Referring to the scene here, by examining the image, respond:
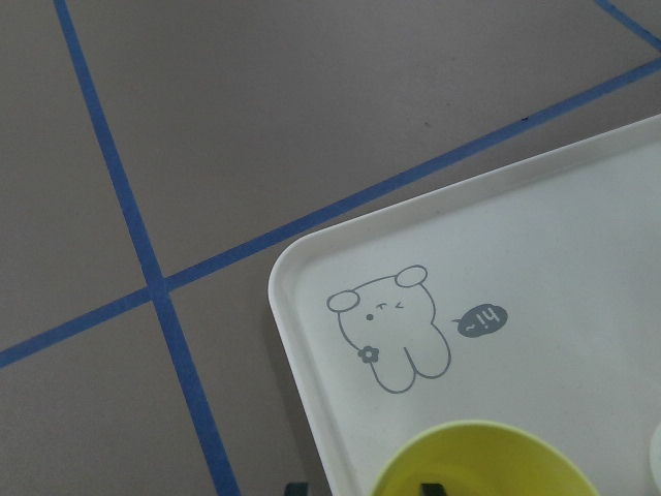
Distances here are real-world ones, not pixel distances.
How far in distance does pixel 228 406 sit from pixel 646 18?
0.432 metres

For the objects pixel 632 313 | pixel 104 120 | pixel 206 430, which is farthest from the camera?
pixel 104 120

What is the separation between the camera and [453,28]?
0.388m

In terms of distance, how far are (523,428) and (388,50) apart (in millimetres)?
288

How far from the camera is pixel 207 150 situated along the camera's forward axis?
33.1cm

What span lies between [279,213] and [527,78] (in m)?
0.213

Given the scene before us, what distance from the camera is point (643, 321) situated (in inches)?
10.11

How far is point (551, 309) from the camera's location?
262 mm

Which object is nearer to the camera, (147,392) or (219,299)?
(147,392)

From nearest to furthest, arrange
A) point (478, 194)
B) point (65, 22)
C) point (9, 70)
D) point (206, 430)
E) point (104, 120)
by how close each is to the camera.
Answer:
point (206, 430) → point (478, 194) → point (104, 120) → point (9, 70) → point (65, 22)

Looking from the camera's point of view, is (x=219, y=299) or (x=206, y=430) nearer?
(x=206, y=430)

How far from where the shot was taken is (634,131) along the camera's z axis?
0.320 meters

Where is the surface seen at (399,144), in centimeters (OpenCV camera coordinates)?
(4.6, -7.3, 32.8)

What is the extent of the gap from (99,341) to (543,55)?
1.206ft

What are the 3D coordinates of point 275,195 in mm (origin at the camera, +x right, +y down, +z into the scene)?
(-36, -35, 310)

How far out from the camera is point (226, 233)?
0.973 feet

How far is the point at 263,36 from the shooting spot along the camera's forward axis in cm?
39.1

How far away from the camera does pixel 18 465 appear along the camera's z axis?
0.764ft

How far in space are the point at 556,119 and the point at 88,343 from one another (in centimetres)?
33.1

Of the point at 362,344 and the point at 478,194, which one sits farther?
the point at 478,194

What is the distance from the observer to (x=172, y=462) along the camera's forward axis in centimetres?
23.1

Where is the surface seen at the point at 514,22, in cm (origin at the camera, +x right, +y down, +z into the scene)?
(14.9, -18.6, 38.9)

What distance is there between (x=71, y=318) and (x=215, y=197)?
10.9 centimetres
